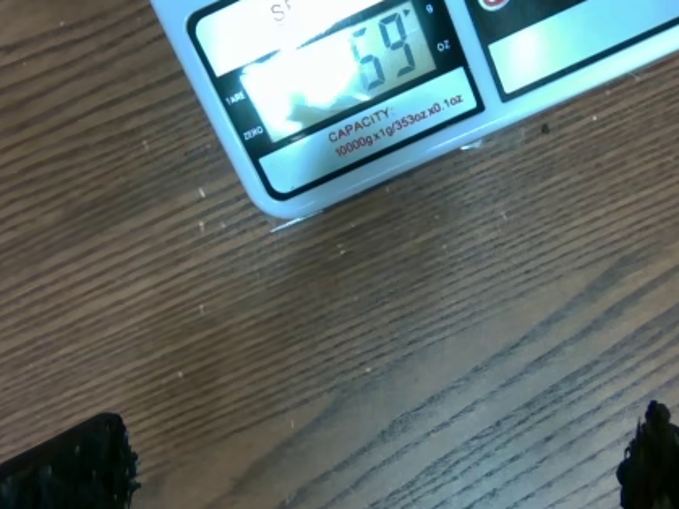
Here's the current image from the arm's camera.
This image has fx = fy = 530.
How far is the scale at (341, 128) from my fingertips?
A. 3.6 inches B. 1.8 inches
A
